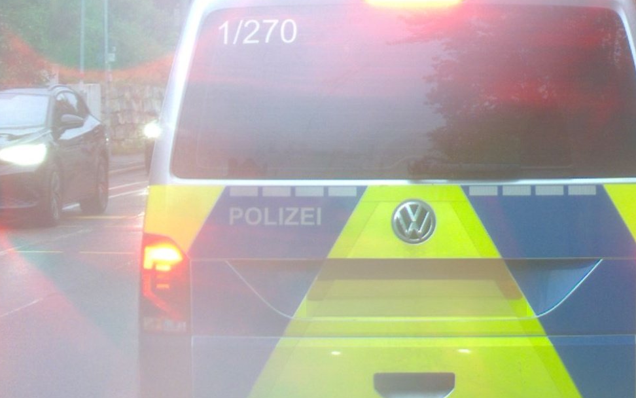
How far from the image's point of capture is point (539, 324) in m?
6.98

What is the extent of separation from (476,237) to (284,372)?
2.40 ft

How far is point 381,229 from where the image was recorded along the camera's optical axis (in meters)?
7.00

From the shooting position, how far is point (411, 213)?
6964 mm

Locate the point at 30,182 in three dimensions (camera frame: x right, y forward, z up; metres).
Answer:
(-3.21, 25.23, 0.19)

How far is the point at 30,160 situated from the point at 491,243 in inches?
735

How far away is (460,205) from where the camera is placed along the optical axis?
6.96m

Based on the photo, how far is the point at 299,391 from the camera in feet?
23.1

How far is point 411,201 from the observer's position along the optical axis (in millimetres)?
6985

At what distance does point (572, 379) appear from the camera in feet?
22.9

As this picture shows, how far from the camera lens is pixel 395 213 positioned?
22.9 feet

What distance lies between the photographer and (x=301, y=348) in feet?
23.0

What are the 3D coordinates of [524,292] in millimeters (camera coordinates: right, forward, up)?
(644, 6991, -289)

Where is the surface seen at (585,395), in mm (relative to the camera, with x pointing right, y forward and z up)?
(838, 6994, -611)
